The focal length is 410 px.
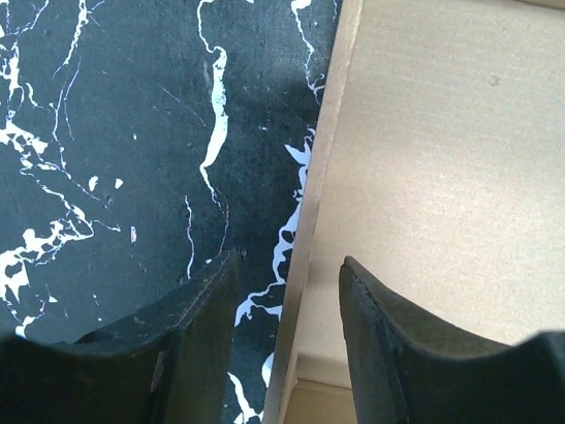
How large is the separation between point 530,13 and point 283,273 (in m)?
0.140

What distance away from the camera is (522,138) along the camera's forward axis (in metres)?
0.156

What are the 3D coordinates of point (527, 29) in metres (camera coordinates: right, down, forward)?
(0.090, -0.067, 0.145)

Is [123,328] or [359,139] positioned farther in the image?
[359,139]

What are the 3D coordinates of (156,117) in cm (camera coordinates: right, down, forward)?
(-5.3, -4.0, 17.1)

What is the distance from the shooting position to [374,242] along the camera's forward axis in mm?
174

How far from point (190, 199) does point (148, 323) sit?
100mm

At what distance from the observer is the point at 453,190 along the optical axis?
165 millimetres

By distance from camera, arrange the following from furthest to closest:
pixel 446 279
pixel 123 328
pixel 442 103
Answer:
1. pixel 446 279
2. pixel 442 103
3. pixel 123 328

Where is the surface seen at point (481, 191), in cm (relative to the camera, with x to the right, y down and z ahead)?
(8.2, -0.8, 16.4)

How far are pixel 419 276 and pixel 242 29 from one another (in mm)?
127

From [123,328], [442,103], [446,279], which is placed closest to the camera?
[123,328]

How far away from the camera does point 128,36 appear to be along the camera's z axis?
0.536 ft

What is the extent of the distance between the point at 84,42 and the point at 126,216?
2.92 inches

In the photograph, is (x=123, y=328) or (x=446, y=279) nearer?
(x=123, y=328)

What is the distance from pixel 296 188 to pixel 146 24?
89mm

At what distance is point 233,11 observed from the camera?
15.7 centimetres

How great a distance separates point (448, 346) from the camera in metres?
0.067

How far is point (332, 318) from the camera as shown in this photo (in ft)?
0.610

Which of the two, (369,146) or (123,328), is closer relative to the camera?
(123,328)

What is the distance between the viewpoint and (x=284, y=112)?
0.543 feet

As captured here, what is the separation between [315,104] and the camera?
163 mm
